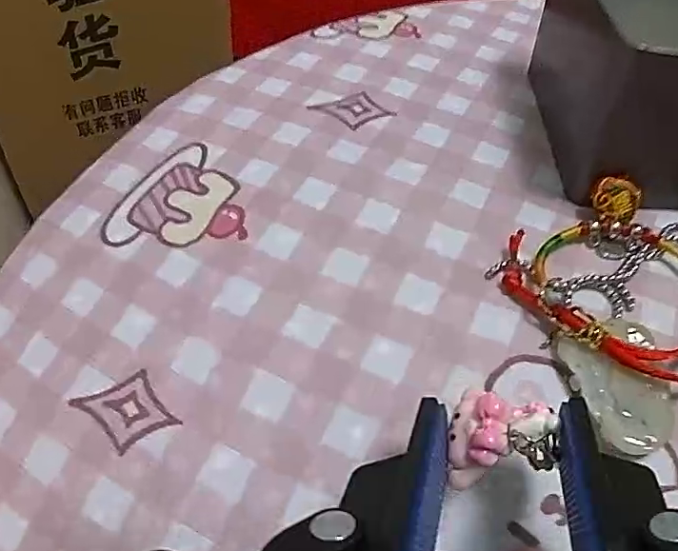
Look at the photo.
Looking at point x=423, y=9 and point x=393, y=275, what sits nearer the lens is point x=393, y=275.
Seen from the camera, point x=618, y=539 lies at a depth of 6.8 cm.
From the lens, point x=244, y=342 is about 16.7 cm away.
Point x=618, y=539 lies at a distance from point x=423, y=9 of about 28.6 cm.
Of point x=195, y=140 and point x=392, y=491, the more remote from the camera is point x=195, y=140.
